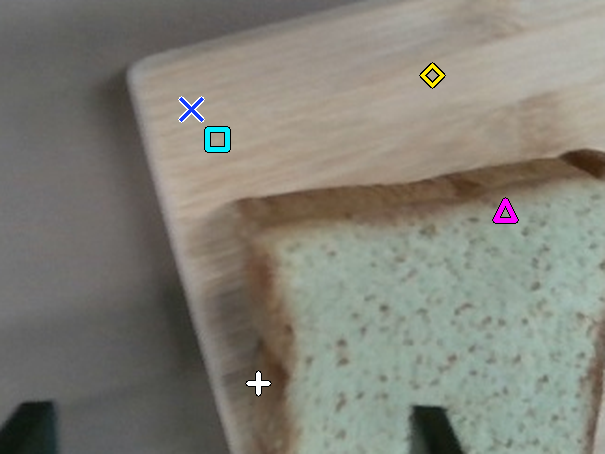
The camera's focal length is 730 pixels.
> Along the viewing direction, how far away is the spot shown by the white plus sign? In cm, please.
Approx. 20.6cm
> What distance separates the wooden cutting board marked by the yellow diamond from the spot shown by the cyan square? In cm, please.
Approx. 6.1cm
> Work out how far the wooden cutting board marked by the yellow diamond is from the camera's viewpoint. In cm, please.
Approx. 19.5cm
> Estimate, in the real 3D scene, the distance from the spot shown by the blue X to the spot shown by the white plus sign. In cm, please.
Approx. 8.0cm
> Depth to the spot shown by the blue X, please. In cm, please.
Approx. 17.7cm
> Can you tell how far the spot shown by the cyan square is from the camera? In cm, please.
Approx. 18.2cm
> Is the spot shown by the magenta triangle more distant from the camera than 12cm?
Yep
